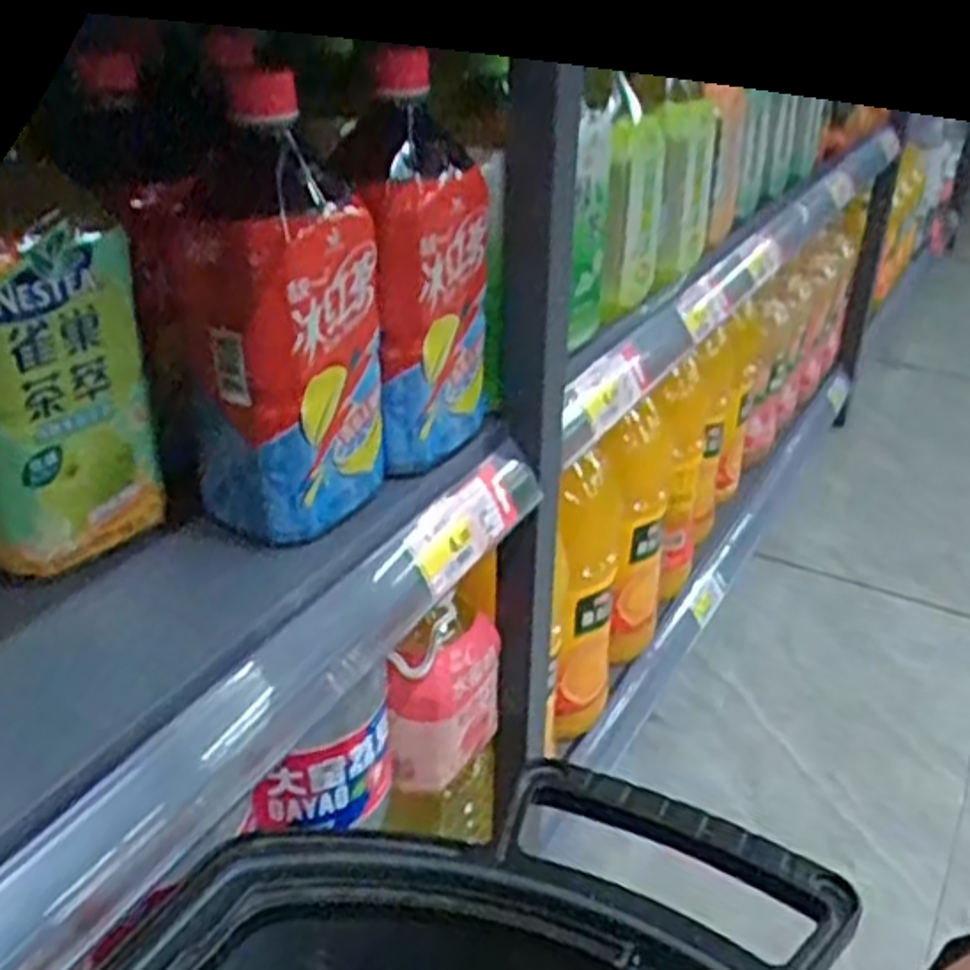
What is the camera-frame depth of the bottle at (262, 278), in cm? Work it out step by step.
Edges: (262, 68), (289, 545)
True size across the view ≈ 22.9 cm
Size in pixels = sqrt((289 - 262)^2 + (545 - 68)^2) = 478 px
Focal length ≈ 1040 px
Depth = focal length * true size / size in pixels = 1040 * 22.9 / 478 = 49.8 cm
